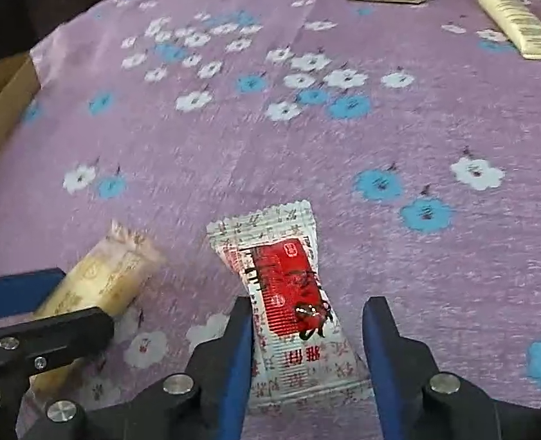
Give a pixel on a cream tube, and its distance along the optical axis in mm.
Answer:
[522, 28], 248 mm

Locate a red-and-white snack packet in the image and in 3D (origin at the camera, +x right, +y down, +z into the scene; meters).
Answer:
[287,285], at (0.005, 0.021, 0.126)

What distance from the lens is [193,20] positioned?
369mm

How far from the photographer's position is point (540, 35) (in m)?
0.241

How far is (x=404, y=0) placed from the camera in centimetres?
33.1

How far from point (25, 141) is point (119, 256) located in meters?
0.194

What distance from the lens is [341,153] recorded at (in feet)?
0.671

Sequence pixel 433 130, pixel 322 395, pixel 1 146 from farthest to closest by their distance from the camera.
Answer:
pixel 1 146
pixel 433 130
pixel 322 395

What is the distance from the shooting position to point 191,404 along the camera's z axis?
0.078 metres

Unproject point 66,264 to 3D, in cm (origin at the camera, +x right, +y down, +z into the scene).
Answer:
(-10.7, 2.4, 18.7)

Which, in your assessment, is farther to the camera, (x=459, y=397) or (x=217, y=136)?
(x=217, y=136)

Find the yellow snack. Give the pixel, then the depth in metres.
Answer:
(114, 273), 0.162 metres

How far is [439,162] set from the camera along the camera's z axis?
18.9 centimetres

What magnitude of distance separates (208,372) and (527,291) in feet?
0.417

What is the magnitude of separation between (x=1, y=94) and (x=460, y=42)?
390 mm

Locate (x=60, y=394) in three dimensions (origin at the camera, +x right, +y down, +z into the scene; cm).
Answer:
(-9.1, 7.4, 14.0)

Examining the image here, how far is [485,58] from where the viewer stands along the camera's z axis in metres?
0.244

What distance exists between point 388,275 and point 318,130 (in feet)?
0.331

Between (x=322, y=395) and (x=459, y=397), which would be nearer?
(x=459, y=397)

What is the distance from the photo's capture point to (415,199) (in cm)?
17.6
